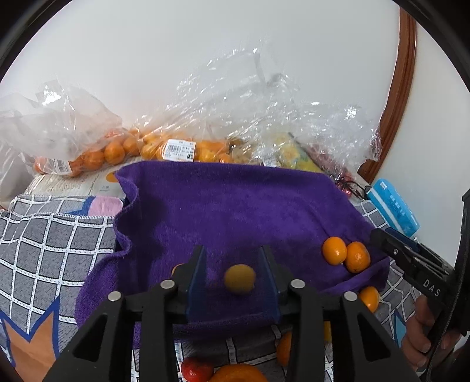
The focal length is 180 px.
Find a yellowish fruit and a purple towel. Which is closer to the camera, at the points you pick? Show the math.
Yellowish fruit: at (239, 278), depth ≈ 14.0 cm
Purple towel: at (229, 212), depth ≈ 23.1 cm
Comparison: 14.0 < 23.1
Closer: yellowish fruit
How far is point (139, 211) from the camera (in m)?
0.162
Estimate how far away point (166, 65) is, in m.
0.251
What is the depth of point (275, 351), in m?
0.115
